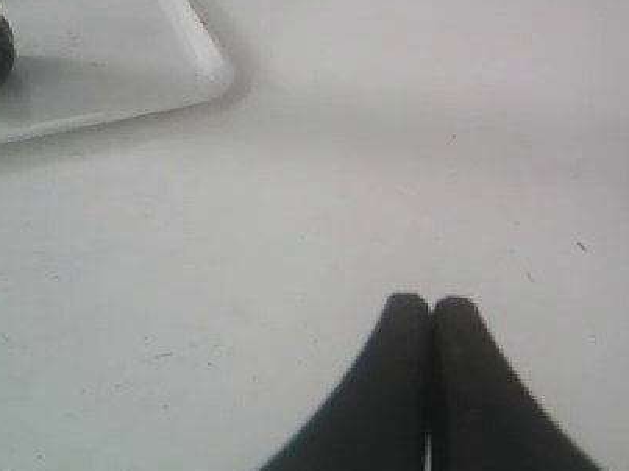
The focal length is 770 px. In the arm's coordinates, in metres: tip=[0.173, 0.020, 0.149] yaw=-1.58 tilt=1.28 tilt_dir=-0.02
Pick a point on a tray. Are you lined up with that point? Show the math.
Tray: pixel (106, 56)
Spot straight below the gripper: below the image
Gap right in the image ≈ -0.188 m
Gap up in the image ≈ 0.336 m
Image right, in the arm's axes = (cos(yaw), sin(yaw)) = (cos(-1.58), sin(-1.58)) = (-0.009, -1.000)
Image up, in the arm's axes = (-sin(yaw), cos(yaw)) = (1.000, -0.009)
Move = gap right * image right + gap up * image up = -0.188 * (-0.009, -1.000) + 0.336 * (1.000, -0.009) = (0.338, 0.185) m
Target = tip + move = (0.173, 0.020) + (0.338, 0.185) = (0.511, 0.205) m
Distance to move = sqrt(0.338^2 + 0.185^2) = 0.385 m
Lined up (within 0.02 m)? 0.385 >= 0.02, so no
